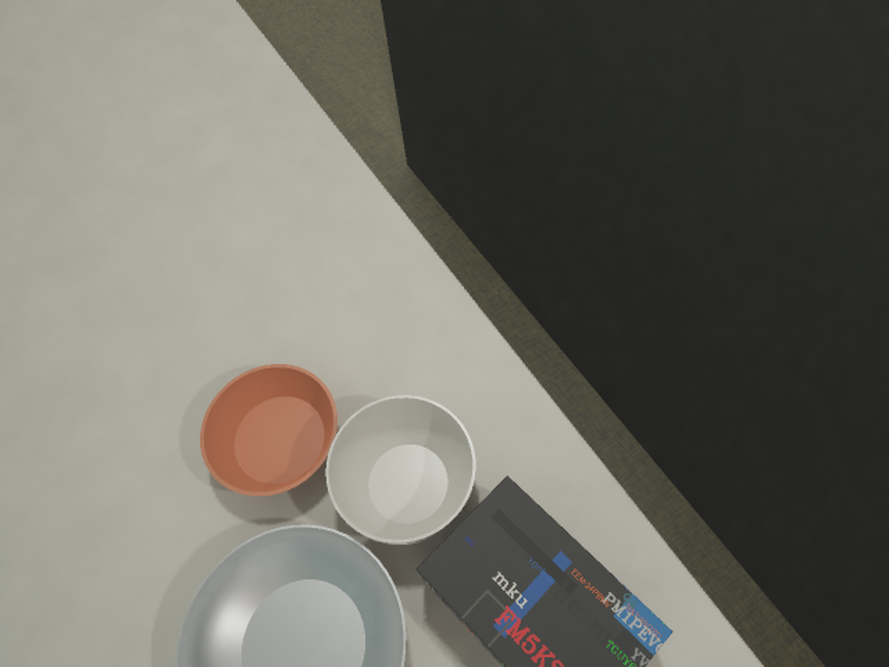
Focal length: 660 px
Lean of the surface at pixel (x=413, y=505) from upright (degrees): 90
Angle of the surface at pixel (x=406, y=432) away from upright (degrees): 38
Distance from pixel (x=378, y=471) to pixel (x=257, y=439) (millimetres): 126
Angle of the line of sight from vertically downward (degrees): 28
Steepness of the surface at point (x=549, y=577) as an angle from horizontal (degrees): 0
